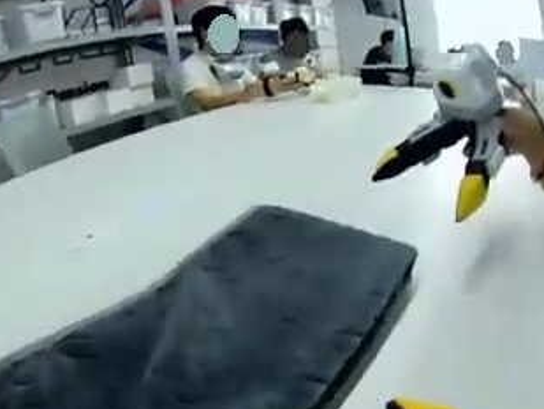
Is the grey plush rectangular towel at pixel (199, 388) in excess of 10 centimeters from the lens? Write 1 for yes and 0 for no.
1
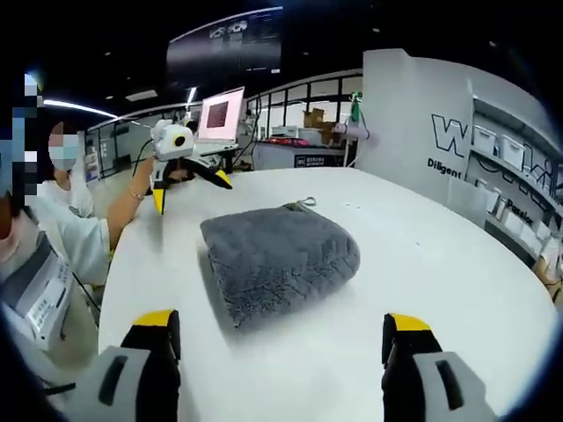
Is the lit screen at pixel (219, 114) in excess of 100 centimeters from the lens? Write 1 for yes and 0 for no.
0
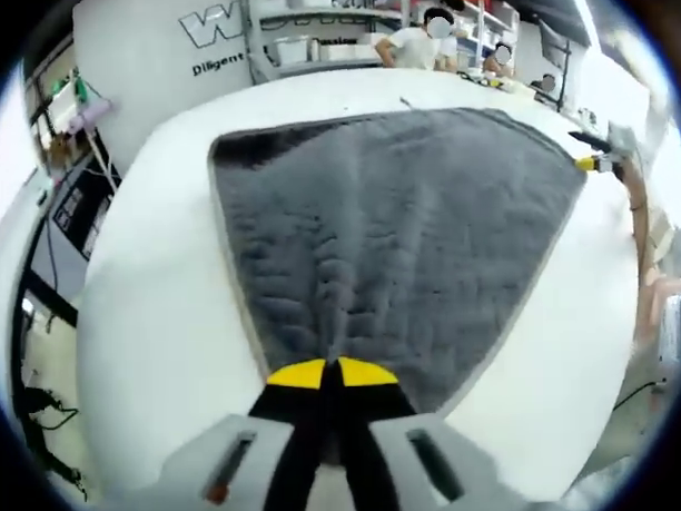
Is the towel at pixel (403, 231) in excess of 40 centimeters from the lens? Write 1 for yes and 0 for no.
0
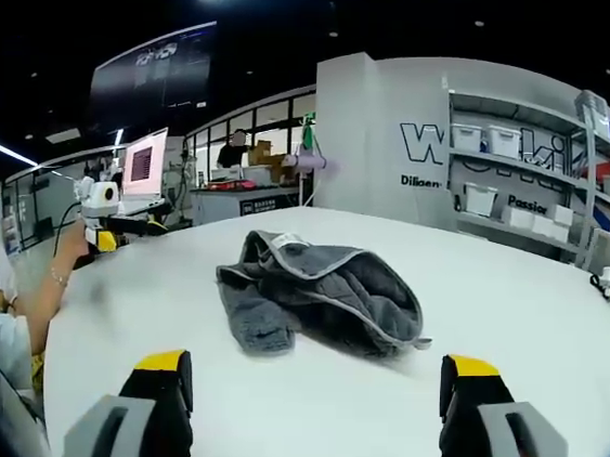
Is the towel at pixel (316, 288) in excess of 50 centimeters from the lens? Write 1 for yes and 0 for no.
0
